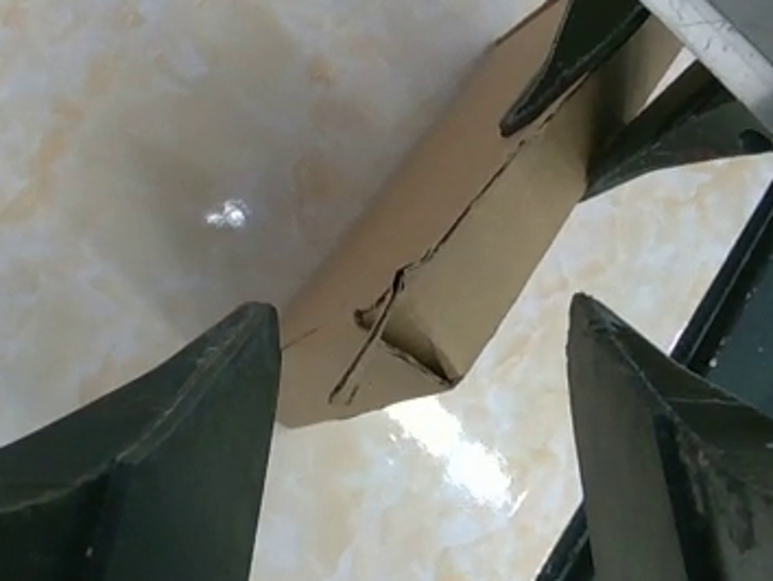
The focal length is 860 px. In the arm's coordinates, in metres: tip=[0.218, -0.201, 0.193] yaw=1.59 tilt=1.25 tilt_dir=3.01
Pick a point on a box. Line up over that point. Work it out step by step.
Box: pixel (391, 322)
Going straight down, the gripper lands at: (211, 418)
Gap right in the image: about 0.014 m
Gap up in the image: about 0.010 m
Image right, in the arm's axes = (cos(yaw), sin(yaw)) = (cos(1.59), sin(1.59)) = (-0.019, 1.000)
Image up, in the arm's axes = (-sin(yaw), cos(yaw)) = (-1.000, -0.019)
Move = gap right * image right + gap up * image up = 0.014 * (-0.019, 1.000) + 0.010 * (-1.000, -0.019) = (-0.010, 0.014) m
Target = tip + move = (0.218, -0.201) + (-0.010, 0.014) = (0.208, -0.187) m
Length of the move = sqrt((-0.010)^2 + 0.014^2) = 0.017 m
Lined up before the move (within 0.02 m)? 0.017 < 0.02, so yes
